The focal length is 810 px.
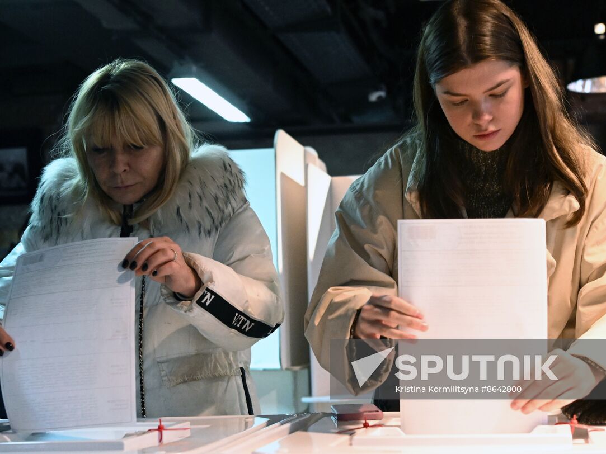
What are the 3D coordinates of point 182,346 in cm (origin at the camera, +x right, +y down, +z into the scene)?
(-25, 25, 171)

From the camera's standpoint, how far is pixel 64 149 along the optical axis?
2.04 metres

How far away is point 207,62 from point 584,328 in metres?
4.04

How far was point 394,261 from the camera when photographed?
1538 mm

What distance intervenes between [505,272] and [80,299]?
67cm

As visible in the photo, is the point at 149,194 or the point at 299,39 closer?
the point at 149,194

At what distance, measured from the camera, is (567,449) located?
41.7 inches

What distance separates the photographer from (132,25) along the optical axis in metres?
4.34

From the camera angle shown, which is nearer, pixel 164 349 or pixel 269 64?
pixel 164 349

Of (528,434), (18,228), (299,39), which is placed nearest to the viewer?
(528,434)

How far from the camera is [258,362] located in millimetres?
3273

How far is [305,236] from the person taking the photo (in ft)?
9.57

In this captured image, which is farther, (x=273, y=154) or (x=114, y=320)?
(x=273, y=154)

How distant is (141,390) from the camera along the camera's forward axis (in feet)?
5.52

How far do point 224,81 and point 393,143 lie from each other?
13.4 feet

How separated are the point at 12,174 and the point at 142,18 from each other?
3.53 meters

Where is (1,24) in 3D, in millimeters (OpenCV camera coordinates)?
(-2290, -1543, 6197)

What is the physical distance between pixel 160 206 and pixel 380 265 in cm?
54

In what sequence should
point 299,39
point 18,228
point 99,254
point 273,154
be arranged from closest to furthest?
point 99,254, point 273,154, point 299,39, point 18,228

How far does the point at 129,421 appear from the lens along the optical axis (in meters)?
1.26

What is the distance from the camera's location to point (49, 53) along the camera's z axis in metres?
6.61

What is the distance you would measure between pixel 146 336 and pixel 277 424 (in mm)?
484

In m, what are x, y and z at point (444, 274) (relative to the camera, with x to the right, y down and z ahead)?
(0.20, 0.07, 1.17)
